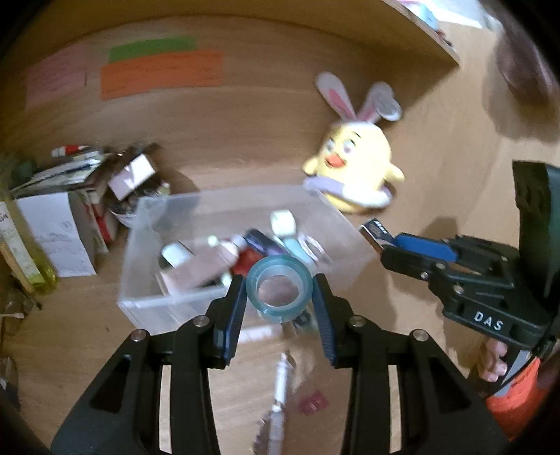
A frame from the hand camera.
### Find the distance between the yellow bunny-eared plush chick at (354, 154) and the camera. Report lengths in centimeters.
33.8

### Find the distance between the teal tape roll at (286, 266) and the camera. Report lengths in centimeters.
12.6

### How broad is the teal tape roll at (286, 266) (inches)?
1.5

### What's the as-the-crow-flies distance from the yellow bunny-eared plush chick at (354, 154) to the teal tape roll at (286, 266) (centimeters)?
28.6

